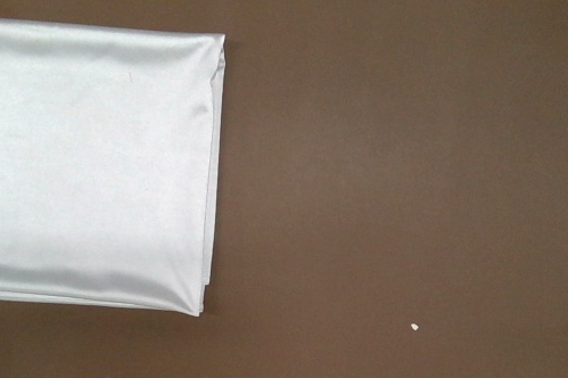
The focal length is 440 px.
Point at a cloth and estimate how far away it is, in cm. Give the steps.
Position in the image: (49, 150)
Edge pixels: (32, 301), (53, 24)
Size in the image = √((53 - 32)² + (301 - 24)²) = 278 px
True size ≈ 35.0 cm
Distance from the camera = focal length × true size / size in the image = 440 × 35.0 / 278 = 55.4 cm
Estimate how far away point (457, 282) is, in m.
0.586
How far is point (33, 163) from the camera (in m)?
0.560
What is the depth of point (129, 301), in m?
0.573
